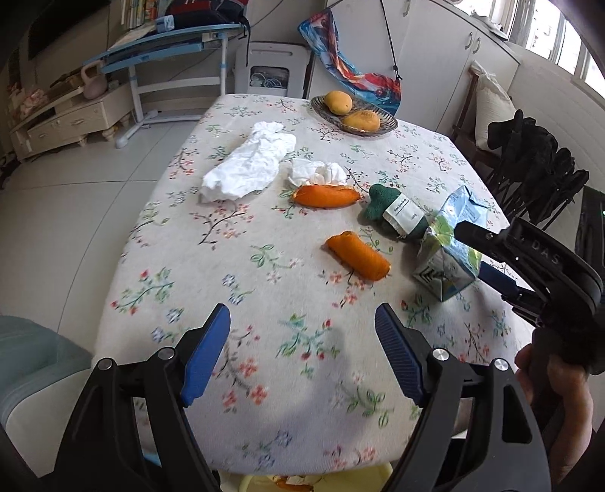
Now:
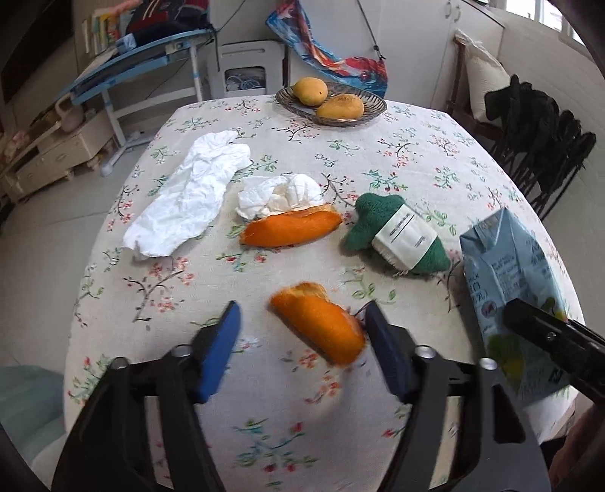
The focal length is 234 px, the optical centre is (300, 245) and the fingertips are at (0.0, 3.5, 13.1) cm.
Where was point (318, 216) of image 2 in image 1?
[346, 191]
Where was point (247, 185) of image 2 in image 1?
[295, 163]
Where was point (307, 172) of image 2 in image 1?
[337, 162]
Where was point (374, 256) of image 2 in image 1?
[382, 224]
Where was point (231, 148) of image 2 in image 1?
[285, 135]
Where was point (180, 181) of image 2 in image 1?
[249, 151]
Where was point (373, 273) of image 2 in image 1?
[378, 234]
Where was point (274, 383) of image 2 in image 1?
[312, 290]
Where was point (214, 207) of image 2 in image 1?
[272, 173]
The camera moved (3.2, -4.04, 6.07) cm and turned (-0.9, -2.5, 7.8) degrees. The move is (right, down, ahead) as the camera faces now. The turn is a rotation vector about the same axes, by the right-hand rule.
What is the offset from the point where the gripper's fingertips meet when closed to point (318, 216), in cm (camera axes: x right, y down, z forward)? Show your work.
In image 1: (346, 191)
Lens distortion: small
With the camera's turn undone = (346, 191) rotated by (0.9, 2.5, -7.8) degrees = (349, 180)
Parallax in y = 180 − 216 = -36 px
Pixels from centre = 180 − 245 = -65 px
Depth = (focal length × move down − pixels from centre × move ahead) ÷ parallax = (234 × (-4.04) − (-65) × 6.07) ÷ (-36) = (-945.36 − (-394.55)) ÷ (-36) = -550.81 ÷ (-36) = 15.3 cm
Right of the camera = (x − centre x) × depth ÷ focal length = (318 − 300) × 15.3 ÷ 234 = 1.2 cm
Down from the camera = (y − centre y) × depth ÷ focal length = (216 − 245) × 15.3 ÷ 234 = -1.9 cm
Offset = (right, down, depth) − fingertips = (1.2, -1.9, 15.3) − (0.0, 3.5, 13.1) = (1.2, -5.4, 2.2) cm
Would the fingertips close on that exact spot? no
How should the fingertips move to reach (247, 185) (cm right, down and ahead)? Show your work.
In image 1: (295, 163)
Lens distortion: small
With the camera's turn undone = (295, 163) rotated by (0.9, 2.5, -7.8) degrees = (294, 160)
Parallax in x = 294 − 247 = 47 px
Pixels from centre = 294 − 300 = -6 px
Depth = (focal length × move right − pixels from centre × move ahead) ÷ parallax = (234 × 3.2 − (-6) × 6.07) ÷ 47 = (748.8 − (-36.42)) ÷ 47 = 785.22 ÷ 47 = 16.7 cm
Right of the camera ≈ -4.0 cm
Down from the camera ≈ -4.5 cm
Offset = (right, down, depth) − fingertips = (-4.0, -4.5, 16.7) − (0.0, 3.5, 13.1) = (-4.0, -8.0, 3.6) cm
Would the fingertips close on that exact spot? no
